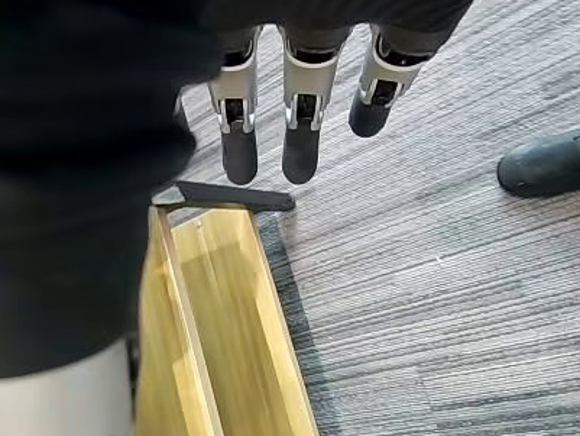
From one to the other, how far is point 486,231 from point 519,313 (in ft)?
0.349

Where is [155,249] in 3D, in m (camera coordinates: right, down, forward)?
(-0.149, 0.035, 0.481)

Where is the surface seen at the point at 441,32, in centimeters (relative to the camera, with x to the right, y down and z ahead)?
(3.4, -4.1, 9.7)

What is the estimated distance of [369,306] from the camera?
650 mm

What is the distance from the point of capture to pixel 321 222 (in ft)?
2.249

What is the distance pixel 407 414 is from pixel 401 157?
14.09 inches

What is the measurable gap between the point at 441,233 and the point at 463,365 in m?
0.172

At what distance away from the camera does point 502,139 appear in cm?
55.6

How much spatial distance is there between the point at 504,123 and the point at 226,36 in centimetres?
54.5

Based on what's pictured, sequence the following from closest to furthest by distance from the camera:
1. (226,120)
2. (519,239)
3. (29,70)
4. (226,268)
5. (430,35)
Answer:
(29,70)
(430,35)
(226,120)
(519,239)
(226,268)

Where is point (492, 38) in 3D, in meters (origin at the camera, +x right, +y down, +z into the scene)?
(0.257, -0.228, 0.557)

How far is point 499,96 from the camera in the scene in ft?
1.824

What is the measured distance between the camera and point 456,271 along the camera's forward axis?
0.589 m

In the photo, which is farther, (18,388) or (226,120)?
(226,120)

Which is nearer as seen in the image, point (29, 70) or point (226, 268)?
point (29, 70)

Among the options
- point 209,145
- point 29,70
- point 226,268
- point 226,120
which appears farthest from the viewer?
point 209,145

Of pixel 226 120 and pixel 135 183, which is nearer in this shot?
pixel 135 183

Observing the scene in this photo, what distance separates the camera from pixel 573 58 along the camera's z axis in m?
0.516

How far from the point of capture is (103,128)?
5.0 centimetres

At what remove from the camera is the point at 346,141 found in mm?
661

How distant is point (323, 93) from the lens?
0.474ft

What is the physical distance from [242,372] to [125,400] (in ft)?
1.947
